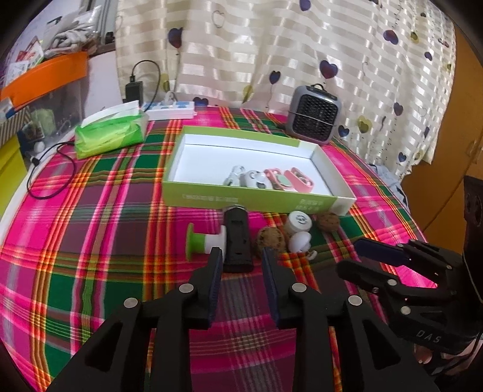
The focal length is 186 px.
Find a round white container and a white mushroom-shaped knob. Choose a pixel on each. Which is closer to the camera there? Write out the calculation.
Round white container: pixel (299, 221), depth ≈ 19.1 cm
White mushroom-shaped knob: pixel (299, 241), depth ≈ 16.8 cm
Depths: 16.8 < 19.1
Closer: white mushroom-shaped knob
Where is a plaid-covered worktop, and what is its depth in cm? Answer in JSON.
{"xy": [91, 217], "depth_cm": 16.1}
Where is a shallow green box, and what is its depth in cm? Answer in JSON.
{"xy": [257, 197], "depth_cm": 19.7}
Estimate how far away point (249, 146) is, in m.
0.308
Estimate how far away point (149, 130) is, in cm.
32.4
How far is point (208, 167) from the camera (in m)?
0.258
